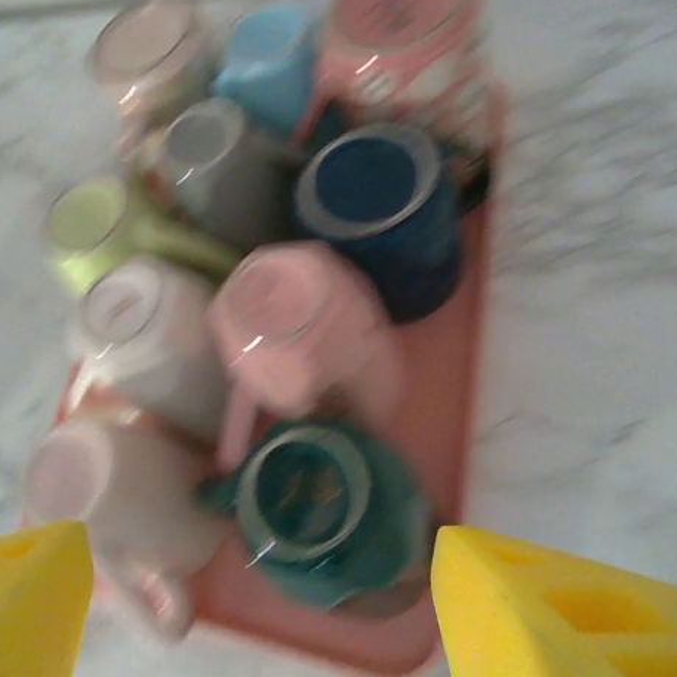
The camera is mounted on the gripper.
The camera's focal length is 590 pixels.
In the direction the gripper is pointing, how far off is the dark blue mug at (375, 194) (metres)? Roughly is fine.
Roughly 0.23 m.

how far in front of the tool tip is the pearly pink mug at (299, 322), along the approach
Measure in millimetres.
Roughly 156 mm ahead of the tips.

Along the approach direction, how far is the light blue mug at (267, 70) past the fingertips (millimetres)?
305 mm from the fingertips.

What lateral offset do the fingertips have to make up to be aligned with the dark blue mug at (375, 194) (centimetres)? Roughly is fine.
Close to 6 cm right.

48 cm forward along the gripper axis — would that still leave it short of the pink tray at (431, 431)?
No

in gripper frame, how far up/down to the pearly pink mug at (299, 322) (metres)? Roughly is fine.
Move the gripper 0.03 m down.

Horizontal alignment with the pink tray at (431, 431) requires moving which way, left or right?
My answer: right.

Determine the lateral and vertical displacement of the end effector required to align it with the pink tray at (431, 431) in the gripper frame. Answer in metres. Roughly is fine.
It's 0.09 m right and 0.11 m down.

